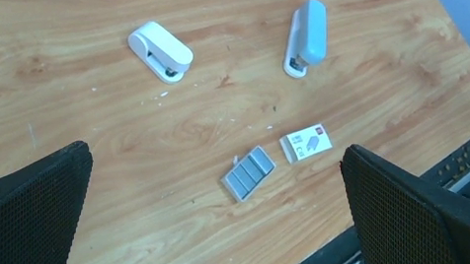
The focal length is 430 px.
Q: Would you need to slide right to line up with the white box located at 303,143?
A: Yes
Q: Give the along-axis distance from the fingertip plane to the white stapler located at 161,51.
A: 9 inches
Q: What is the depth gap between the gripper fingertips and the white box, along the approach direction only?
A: 7 inches
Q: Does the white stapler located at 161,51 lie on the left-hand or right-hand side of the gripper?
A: Left
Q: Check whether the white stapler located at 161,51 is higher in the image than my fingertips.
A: Yes
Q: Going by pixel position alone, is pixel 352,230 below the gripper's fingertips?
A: Yes
